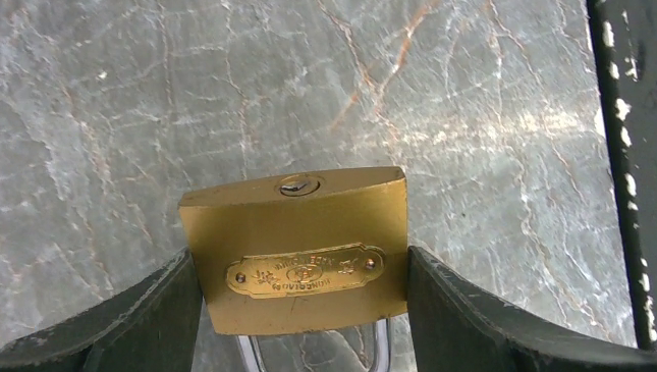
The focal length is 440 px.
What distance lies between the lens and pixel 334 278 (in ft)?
0.440

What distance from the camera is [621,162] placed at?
0.194 meters

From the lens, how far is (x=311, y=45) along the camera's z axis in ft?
0.670

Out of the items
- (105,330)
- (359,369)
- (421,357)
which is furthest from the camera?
(359,369)

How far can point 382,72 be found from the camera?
0.662 feet

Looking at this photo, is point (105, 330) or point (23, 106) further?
point (23, 106)

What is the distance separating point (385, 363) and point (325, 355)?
0.033 m

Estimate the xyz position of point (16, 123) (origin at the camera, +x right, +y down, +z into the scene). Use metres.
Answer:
(-0.150, -0.030, 0.206)

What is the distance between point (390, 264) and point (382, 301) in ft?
0.045

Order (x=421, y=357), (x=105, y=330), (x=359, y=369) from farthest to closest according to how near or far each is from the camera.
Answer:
(x=359, y=369)
(x=421, y=357)
(x=105, y=330)

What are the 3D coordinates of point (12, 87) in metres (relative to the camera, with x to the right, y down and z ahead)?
(-0.153, -0.048, 0.208)

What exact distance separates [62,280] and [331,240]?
0.144m

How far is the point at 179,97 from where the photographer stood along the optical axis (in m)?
0.204

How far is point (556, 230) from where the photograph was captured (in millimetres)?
191

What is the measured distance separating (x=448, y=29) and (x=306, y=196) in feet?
0.405

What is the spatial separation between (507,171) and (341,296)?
0.334 feet

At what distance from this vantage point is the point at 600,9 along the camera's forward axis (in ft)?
0.660

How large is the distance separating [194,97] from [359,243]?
118 millimetres

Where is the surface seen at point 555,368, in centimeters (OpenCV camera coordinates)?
(3.0, 2.4, 5.8)

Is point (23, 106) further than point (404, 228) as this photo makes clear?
Yes

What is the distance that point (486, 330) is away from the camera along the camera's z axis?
82 mm

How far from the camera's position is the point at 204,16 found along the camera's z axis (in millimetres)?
208
